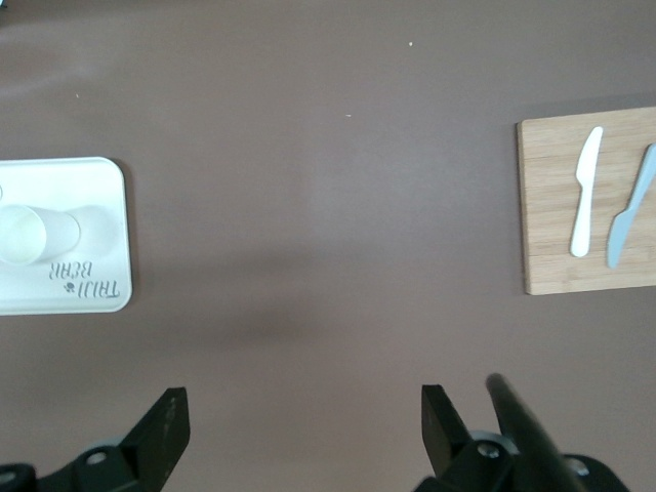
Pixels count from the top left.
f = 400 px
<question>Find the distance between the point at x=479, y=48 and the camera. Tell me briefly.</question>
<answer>Somewhere near 531 millimetres.</answer>
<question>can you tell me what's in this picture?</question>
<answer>a robot gripper's black fingers are over a brownish-grey surface, with a pale cup on a white tray at the left and two plastic-looking knives on a wooden board at the right.</answer>
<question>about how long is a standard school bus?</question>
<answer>a full-size school bus is roughly 11 to 12 metres long.</answer>
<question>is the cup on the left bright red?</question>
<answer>no, it's white</answer>
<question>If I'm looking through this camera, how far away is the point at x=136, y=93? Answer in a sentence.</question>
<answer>Its depth is about 550 millimetres.</answer>
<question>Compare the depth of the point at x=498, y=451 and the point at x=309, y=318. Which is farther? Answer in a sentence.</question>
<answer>It's the point at x=309, y=318.</answer>
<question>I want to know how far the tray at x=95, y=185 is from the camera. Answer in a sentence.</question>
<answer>I'd say 560 millimetres.</answer>
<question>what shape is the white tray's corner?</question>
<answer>rounded</answer>
